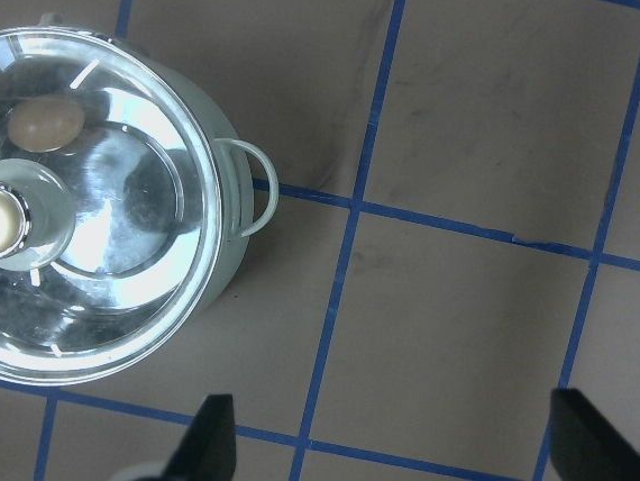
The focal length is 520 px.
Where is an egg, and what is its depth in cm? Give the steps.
Position in the image: (46, 121)
Edges: (46, 96), (46, 151)
Apparent size = 151 − 96 = 55 px
Actual size ≈ 4.0 cm
Depth = focal length × actual size ÷ apparent size = 520 × 4.0 ÷ 55 = 37.8 cm
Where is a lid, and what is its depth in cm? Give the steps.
Position in the image: (79, 109)
Edges: (104, 39), (104, 374)
Apparent size = 374 − 39 = 335 px
Actual size ≈ 22.5 cm
Depth = focal length × actual size ÷ apparent size = 520 × 22.5 ÷ 335 = 34.9 cm
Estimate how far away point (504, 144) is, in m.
0.488
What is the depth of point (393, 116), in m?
0.483
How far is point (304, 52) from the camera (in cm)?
47.7
